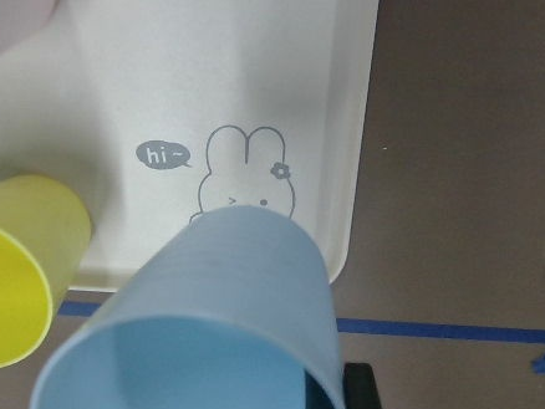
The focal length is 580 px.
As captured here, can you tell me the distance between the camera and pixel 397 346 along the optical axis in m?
0.356

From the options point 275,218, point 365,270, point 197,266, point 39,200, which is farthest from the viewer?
point 365,270

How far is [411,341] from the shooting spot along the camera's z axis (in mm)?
354

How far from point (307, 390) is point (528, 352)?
265 mm

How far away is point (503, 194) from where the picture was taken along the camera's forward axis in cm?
31.6

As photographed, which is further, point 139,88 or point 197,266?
point 139,88

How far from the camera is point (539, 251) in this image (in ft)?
1.079

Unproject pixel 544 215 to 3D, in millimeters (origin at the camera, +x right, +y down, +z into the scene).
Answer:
(154, 6, 320)

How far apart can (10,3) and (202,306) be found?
0.154 meters

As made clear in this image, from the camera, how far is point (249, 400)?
180 mm

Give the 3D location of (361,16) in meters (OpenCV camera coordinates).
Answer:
(0.043, -0.092, 0.278)

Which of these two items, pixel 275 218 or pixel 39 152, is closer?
pixel 275 218

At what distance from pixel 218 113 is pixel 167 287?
0.587 feet

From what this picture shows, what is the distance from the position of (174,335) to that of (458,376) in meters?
0.237

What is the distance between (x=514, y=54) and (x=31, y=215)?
0.246 metres

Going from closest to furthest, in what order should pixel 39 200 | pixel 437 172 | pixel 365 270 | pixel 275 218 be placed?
pixel 275 218 < pixel 39 200 < pixel 437 172 < pixel 365 270

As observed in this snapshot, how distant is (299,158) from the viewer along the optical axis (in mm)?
311

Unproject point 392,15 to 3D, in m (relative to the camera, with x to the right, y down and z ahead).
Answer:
(0.059, -0.094, 0.281)

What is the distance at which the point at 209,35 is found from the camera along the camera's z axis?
287 mm

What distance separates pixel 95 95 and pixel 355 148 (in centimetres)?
13.7

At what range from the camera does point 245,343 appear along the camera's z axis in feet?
0.658

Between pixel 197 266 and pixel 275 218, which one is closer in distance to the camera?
pixel 197 266

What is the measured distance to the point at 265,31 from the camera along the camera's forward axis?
0.286 metres
